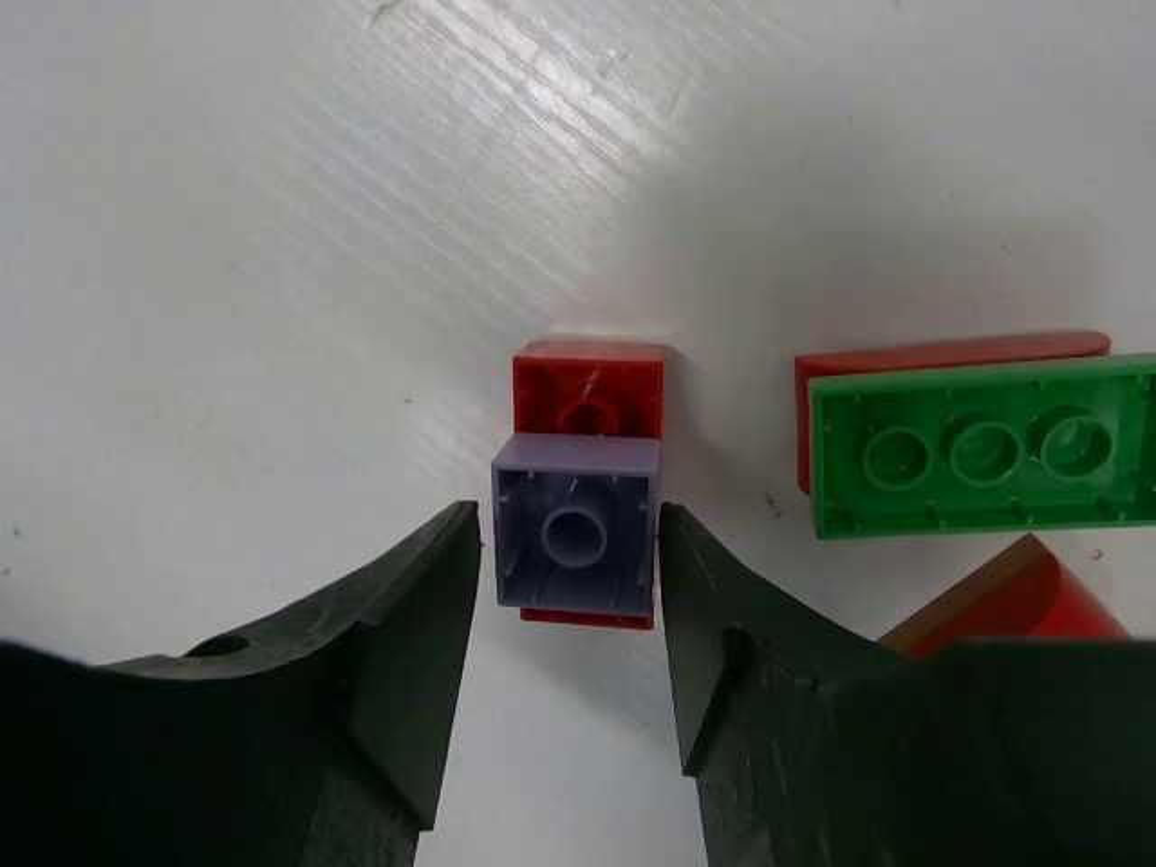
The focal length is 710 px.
**Question:** Measured horizontally, which is nearer the left border of the photo: the green brick seen at <1037, 443> or the purple brick seen at <575, 497>?
**Answer:** the purple brick

**Question:** Scanning the photo from the right edge inward, does the purple brick seen at <575, 497> show up later than the green brick seen at <1037, 443>?
**Answer:** yes

